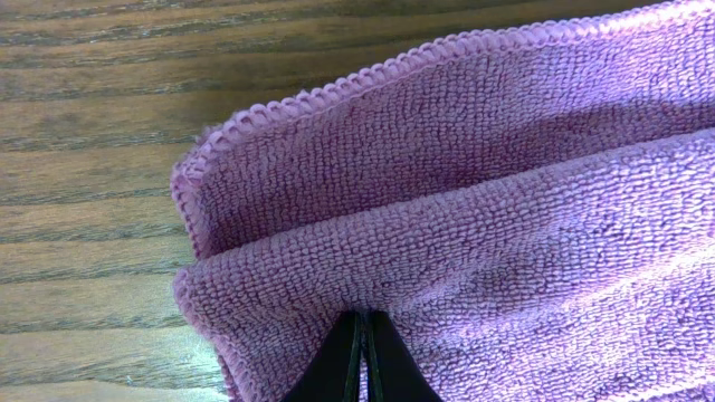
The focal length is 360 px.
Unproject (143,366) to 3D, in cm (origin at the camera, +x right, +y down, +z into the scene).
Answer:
(-5.9, 4.5, 9.8)

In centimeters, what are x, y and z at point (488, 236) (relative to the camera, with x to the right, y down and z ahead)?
(2.9, 0.8, 8.1)

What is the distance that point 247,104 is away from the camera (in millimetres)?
86

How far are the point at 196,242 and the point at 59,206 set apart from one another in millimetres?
38

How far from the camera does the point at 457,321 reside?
0.292ft

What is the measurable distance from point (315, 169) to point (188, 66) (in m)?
0.038

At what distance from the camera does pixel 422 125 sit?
0.085m

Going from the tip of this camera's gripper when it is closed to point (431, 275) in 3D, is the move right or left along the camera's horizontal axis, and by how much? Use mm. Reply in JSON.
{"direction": "right", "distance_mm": 17}

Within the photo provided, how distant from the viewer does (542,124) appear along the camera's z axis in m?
0.088

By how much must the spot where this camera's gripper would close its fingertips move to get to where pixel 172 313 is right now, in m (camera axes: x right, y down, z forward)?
(-0.049, -0.004, 0.000)

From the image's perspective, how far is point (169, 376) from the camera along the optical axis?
9.9 centimetres

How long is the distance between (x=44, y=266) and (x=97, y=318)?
0.73 inches

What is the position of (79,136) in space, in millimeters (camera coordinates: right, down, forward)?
(-67, -15, 85)

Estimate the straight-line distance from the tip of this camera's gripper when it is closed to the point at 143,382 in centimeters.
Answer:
6.1

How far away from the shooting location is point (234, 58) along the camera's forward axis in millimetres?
84

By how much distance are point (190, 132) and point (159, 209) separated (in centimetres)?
2.1

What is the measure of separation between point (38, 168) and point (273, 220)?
58 mm

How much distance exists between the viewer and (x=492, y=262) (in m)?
0.084

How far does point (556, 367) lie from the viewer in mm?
96

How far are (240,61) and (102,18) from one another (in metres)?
0.031

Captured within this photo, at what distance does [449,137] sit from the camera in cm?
8.6
